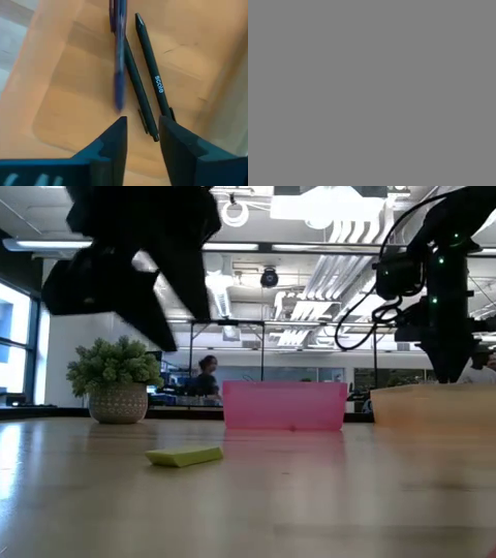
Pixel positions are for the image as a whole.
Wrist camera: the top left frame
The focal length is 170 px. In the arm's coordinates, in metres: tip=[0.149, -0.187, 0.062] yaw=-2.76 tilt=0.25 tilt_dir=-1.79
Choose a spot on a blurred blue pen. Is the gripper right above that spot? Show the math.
Blurred blue pen: pixel (118, 62)
Spot straight below the gripper: (129, 101)
Gap right in the image ≈ -0.012 m
Gap up in the image ≈ 0.040 m
Image right, in the arm's axes = (cos(yaw), sin(yaw)) = (cos(-2.76), sin(-2.76)) = (-0.928, -0.372)
Image up, in the arm's axes = (-sin(yaw), cos(yaw)) = (0.372, -0.928)
Move = gap right × image right + gap up × image up = -0.012 × (-0.928, -0.372) + 0.040 × (0.372, -0.928) = (0.026, -0.033) m
New position = tip + move = (0.149, -0.187) + (0.026, -0.033) = (0.175, -0.220) m
Length of the move = √(0.026² + (-0.033)²) = 0.042 m
Lined up (within 0.02 m)? 0.042 ≥ 0.02, so no
